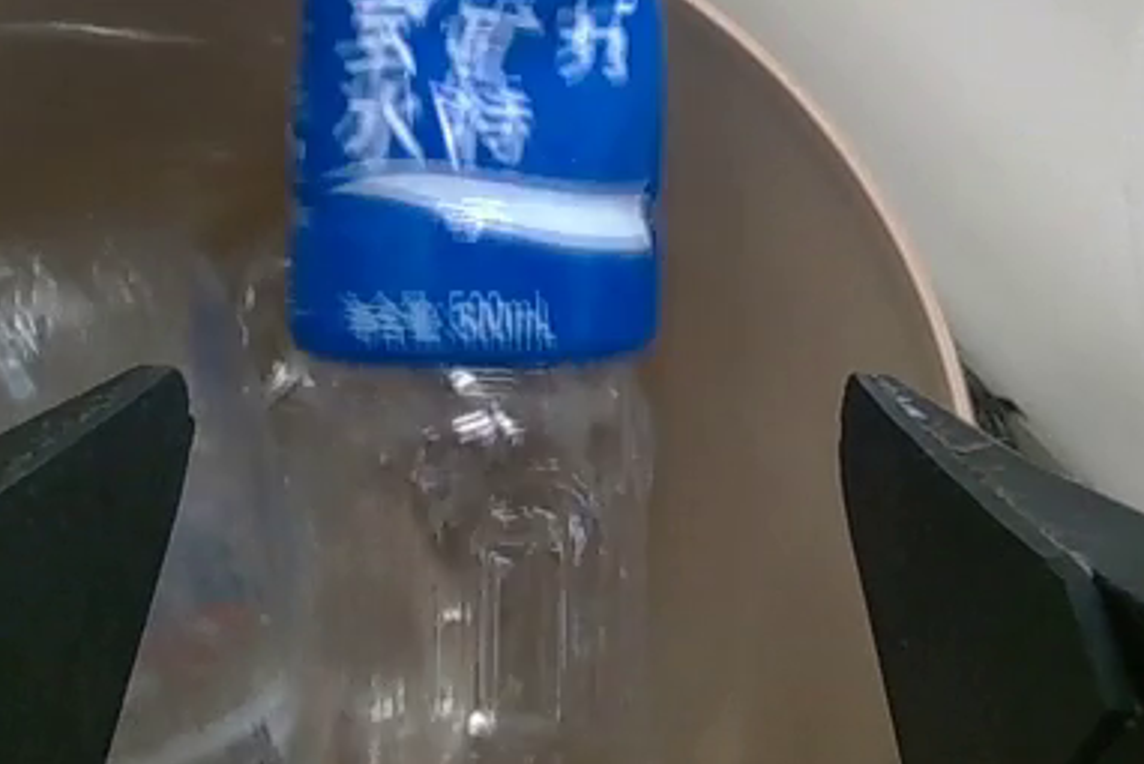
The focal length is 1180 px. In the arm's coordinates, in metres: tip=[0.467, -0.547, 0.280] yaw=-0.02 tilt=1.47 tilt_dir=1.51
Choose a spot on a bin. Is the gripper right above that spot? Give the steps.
Bin: pixel (810, 166)
Spot straight below the gripper: (394, 541)
Error right in the picture: about 0.071 m
Error up in the picture: about 0.078 m
Picture right, in the arm's axes = (cos(yaw), sin(yaw)) = (cos(-0.02), sin(-0.02)) = (1.000, -0.020)
Picture up, in the arm's axes = (-sin(yaw), cos(yaw)) = (0.020, 1.000)
Move = error right * picture right + error up * picture up = 0.071 * (1.000, -0.020) + 0.078 * (0.020, 1.000) = (0.073, 0.077) m
New position = tip + move = (0.467, -0.547) + (0.073, 0.077) = (0.540, -0.470) m
Length of the move = sqrt(0.073^2 + 0.077^2) = 0.106 m
Lined up (within 0.02 m)? 0.106 >= 0.02, so no
